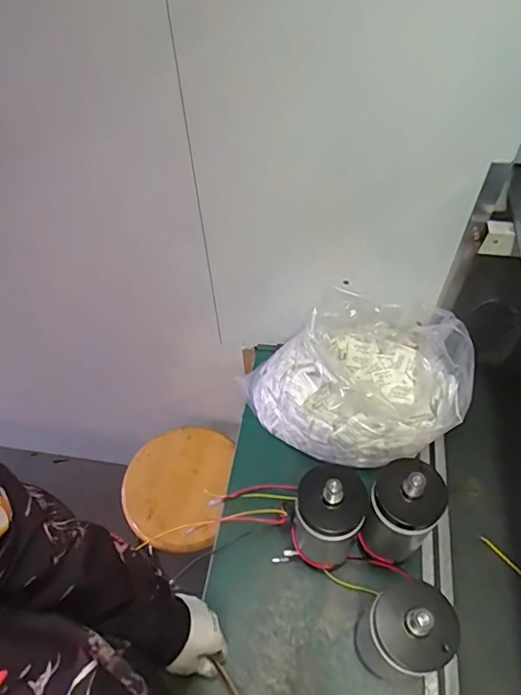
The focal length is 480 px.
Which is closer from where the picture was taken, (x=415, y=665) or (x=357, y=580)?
(x=415, y=665)

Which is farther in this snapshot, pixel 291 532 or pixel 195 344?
pixel 195 344

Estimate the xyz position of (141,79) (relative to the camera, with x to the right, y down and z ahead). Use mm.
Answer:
(-81, -181, 328)

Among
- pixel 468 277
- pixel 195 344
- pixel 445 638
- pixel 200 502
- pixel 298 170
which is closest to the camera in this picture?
pixel 445 638

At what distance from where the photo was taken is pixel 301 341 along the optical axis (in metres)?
0.761

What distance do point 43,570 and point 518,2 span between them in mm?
665

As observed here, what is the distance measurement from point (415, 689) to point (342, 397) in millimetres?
376

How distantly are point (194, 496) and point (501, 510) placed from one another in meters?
0.609

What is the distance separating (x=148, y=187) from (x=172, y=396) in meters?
0.543

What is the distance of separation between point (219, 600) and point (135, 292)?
0.449m

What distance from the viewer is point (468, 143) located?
540mm

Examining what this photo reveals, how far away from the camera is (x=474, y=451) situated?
0.786 meters

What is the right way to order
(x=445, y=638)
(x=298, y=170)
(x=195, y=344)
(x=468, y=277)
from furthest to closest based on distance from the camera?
(x=195, y=344), (x=468, y=277), (x=298, y=170), (x=445, y=638)

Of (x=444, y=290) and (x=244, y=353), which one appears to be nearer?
(x=444, y=290)

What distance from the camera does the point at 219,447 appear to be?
113.2 cm

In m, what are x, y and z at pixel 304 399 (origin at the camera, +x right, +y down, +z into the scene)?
(0.065, 0.077, 0.713)

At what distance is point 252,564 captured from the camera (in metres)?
0.686

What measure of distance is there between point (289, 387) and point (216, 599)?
31.3 cm

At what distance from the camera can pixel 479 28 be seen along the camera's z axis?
445mm

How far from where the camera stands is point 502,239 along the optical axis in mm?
610

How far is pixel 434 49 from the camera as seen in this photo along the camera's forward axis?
0.441 m

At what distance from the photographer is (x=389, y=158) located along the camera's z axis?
50.1 cm

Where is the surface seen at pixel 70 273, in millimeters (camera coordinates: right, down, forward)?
(-238, -93, 605)
